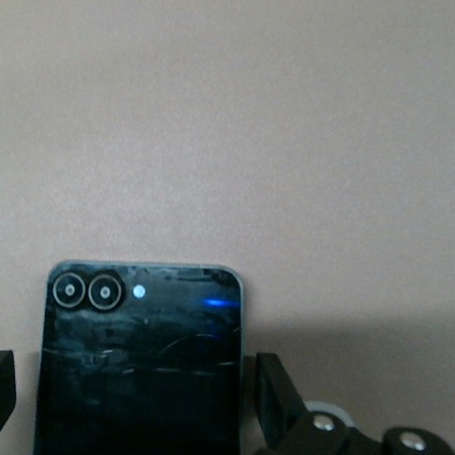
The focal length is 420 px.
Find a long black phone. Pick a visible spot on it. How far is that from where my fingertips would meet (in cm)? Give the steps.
Where the fingertips would meet: at (139, 363), depth ≈ 16.4 cm
Long black phone: at (138, 388), depth ≈ 14.6 cm
Ahead = object depth - fingertip depth = 14.6 - 16.4 = -1.8 cm
Right of the fingertips ≈ 0.1 cm
Down from the fingertips ≈ 0.2 cm
Total distance = √(ahead² + right² + down²) = √((-1.8)² + 0.1² + 0.2²) = 1.8 cm
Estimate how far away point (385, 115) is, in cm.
15.9
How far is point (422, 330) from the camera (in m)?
0.144
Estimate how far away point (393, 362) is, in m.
0.144
